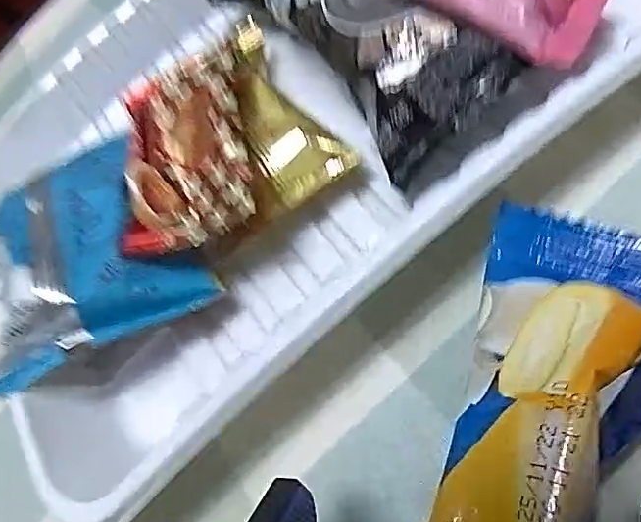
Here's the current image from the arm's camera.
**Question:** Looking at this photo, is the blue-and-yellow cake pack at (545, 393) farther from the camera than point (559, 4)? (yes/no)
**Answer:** no

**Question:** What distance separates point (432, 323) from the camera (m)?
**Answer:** 0.151

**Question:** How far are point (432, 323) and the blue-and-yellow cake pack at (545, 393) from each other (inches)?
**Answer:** 2.0

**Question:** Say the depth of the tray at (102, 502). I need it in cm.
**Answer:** 13.7

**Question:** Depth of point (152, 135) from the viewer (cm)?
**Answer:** 17.4

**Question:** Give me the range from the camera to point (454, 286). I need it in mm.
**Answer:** 153

